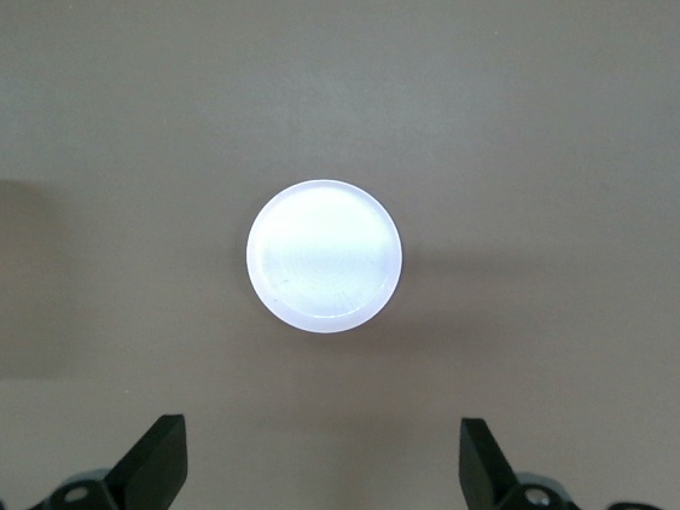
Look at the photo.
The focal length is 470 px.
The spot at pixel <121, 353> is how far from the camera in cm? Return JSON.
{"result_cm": 61.3}

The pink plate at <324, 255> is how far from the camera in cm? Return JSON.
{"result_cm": 57.2}

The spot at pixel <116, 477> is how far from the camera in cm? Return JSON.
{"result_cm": 11.6}

